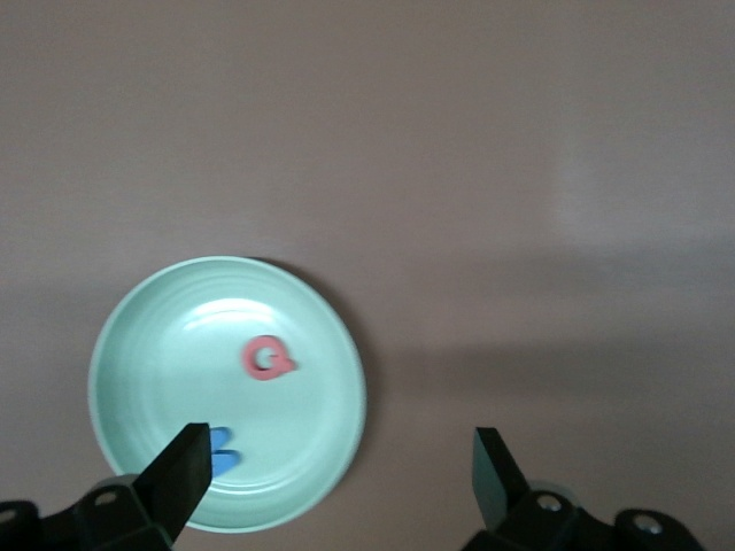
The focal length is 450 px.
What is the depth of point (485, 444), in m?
0.14
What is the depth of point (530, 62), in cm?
32.1
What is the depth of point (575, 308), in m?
0.32
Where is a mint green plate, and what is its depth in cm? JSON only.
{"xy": [169, 366], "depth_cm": 34.0}
